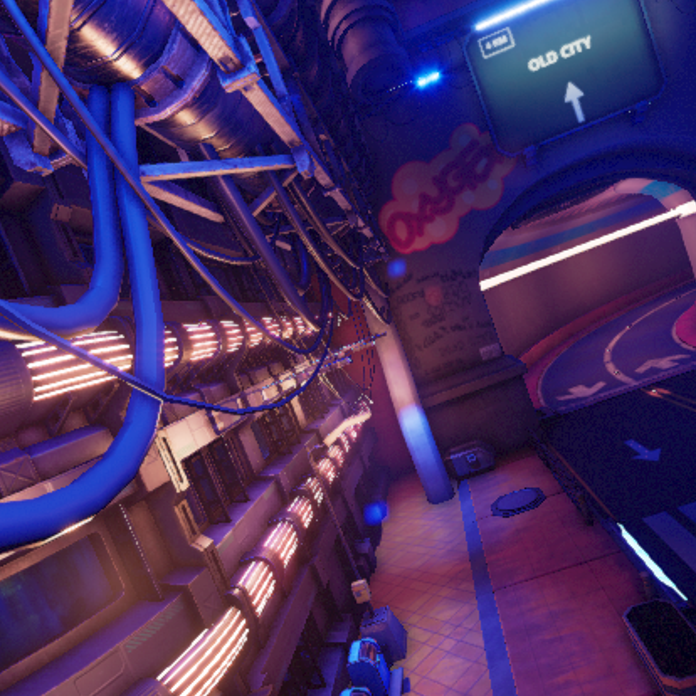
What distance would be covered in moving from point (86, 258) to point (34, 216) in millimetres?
2256

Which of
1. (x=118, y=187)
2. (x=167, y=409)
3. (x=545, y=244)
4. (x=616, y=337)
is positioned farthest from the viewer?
(x=545, y=244)

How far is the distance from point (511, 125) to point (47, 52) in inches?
934

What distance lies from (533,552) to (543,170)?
17.2 meters

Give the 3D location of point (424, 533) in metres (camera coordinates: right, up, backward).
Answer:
(2.96, -7.11, -19.99)

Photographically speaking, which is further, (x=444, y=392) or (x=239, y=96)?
(x=444, y=392)

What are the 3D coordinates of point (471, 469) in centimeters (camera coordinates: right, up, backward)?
(567, -558, -2385)

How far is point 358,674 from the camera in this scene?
1178 cm

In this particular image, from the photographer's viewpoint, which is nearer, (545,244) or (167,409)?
(167,409)

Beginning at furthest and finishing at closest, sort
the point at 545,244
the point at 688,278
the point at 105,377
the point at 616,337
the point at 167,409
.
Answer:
the point at 688,278, the point at 545,244, the point at 616,337, the point at 167,409, the point at 105,377

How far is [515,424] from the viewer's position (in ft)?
82.6

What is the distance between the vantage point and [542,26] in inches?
927

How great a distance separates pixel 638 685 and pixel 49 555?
10.3 metres

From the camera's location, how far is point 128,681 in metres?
7.08

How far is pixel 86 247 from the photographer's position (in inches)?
428

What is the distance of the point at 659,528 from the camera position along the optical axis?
1446 centimetres

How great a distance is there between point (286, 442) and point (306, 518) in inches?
127

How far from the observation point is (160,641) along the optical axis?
752 cm

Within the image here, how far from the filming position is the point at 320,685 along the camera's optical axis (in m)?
12.1

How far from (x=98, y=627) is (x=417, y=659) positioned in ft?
27.4

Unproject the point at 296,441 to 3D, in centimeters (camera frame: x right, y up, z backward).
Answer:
(-159, -305, -1738)

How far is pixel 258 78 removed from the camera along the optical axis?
5334mm

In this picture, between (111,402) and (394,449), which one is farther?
(394,449)
